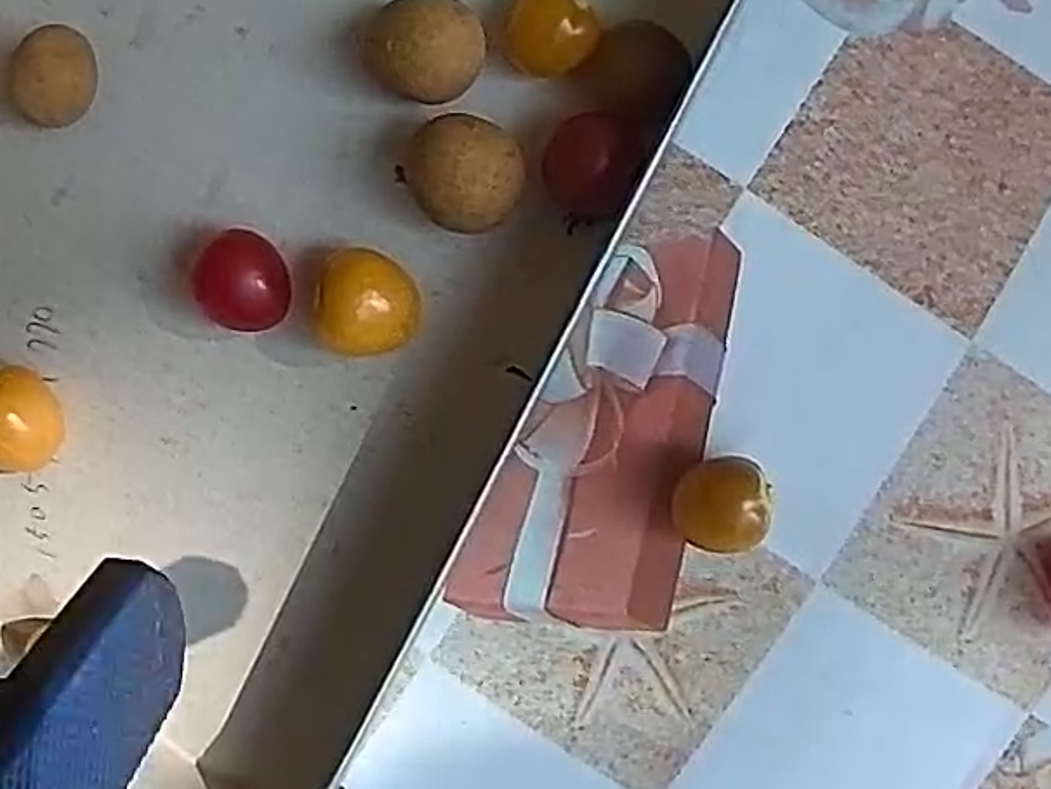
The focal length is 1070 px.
(1) Reading the image from its top edge downward, does the yellow fruit seen at (369, 306) come before the brown fruit seen at (464, 172)?
Solution: no
(2) Suppose a sheet of paper hides the photo's right half. Would most of the red fruit seen at (242, 282) be hidden?
Solution: no
(3) Suppose the picture is spun 180°: on which side of the red fruit seen at (242, 282) does the brown fruit seen at (464, 172) land, right or left?
Solution: left
